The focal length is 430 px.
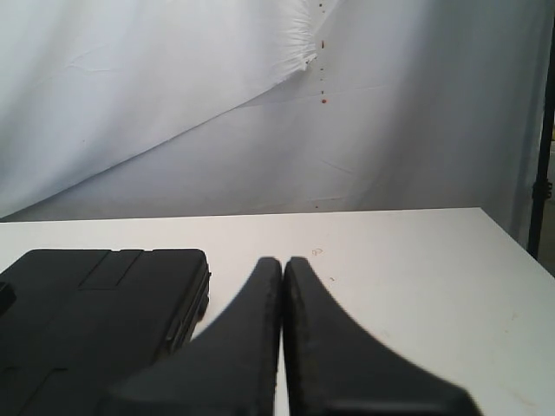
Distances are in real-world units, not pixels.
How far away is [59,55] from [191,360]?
98.6cm

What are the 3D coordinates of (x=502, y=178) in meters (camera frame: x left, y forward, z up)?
(-0.555, 1.060, 0.033)

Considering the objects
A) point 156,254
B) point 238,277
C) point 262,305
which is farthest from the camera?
point 238,277

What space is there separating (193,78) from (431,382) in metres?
0.95

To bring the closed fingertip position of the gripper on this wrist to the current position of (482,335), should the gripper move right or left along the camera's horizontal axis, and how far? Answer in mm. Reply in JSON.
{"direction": "right", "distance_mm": 213}

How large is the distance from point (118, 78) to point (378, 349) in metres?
0.96

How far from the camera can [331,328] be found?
7.8cm

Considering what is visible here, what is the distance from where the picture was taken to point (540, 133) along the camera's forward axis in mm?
1022

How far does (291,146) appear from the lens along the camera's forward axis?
1024 millimetres

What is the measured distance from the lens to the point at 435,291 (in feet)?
1.71

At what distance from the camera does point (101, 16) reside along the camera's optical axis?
2.885 ft

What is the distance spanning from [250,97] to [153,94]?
21.4 cm

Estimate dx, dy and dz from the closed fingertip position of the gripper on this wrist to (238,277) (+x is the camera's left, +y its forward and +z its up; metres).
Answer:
(0.051, 0.434, -0.078)

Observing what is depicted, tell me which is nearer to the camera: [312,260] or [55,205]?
[312,260]

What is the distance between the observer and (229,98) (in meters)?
0.97

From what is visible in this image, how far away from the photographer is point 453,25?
95.6 cm

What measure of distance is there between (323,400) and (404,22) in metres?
1.02

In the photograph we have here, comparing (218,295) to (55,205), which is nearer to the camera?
(218,295)

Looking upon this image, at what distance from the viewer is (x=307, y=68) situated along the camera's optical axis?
0.97 meters

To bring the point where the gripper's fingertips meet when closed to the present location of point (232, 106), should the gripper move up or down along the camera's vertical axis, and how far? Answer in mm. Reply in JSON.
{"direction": "up", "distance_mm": 229}

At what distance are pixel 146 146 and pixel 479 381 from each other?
81.1 centimetres

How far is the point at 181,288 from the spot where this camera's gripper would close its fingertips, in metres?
0.33

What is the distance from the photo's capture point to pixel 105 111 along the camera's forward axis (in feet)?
3.10

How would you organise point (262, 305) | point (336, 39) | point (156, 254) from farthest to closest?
point (336, 39)
point (156, 254)
point (262, 305)

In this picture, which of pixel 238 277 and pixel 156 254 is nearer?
pixel 156 254

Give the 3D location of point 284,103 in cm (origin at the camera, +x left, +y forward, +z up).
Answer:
(-1.9, 99.0, 20.4)

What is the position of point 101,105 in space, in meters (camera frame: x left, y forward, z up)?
(0.383, 0.939, 0.188)
